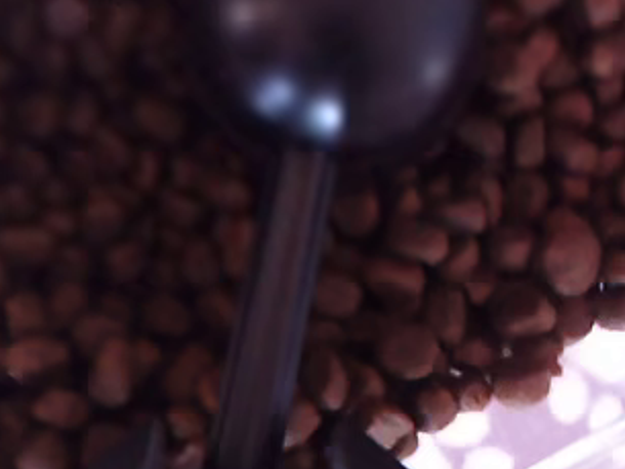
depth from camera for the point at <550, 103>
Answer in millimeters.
159 millimetres
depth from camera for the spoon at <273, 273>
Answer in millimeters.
128 millimetres
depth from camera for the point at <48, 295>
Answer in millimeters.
141 millimetres
